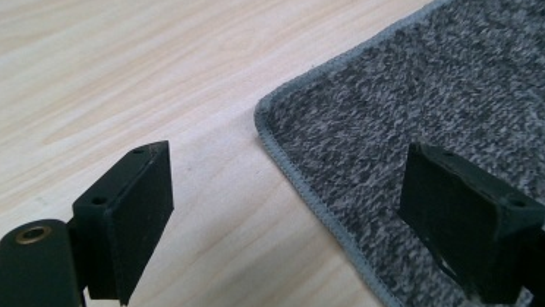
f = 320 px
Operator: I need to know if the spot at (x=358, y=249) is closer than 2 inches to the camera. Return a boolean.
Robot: false
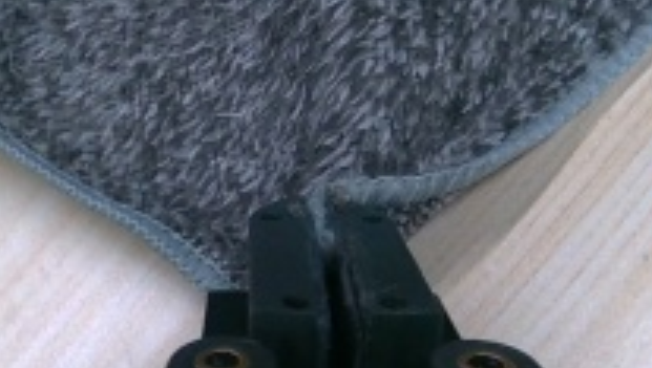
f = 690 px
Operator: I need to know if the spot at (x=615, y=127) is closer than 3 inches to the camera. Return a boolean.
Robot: false
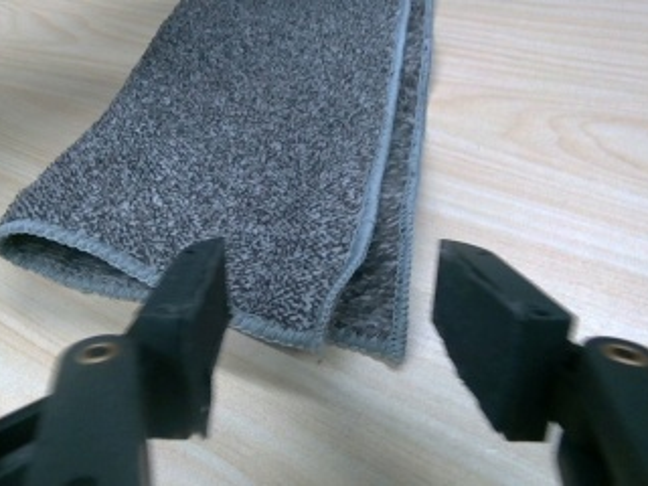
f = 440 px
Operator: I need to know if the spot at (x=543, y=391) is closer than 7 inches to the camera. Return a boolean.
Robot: true
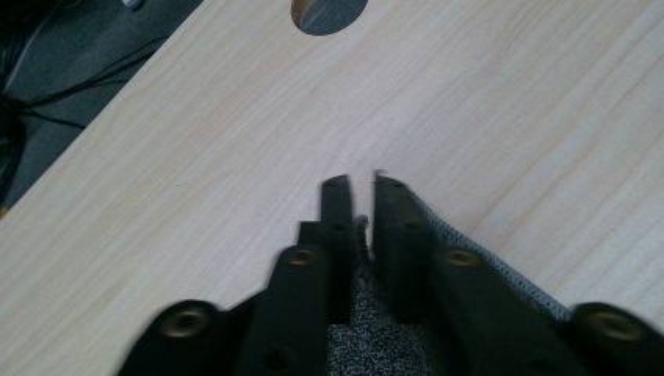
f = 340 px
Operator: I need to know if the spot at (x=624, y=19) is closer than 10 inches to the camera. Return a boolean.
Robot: true
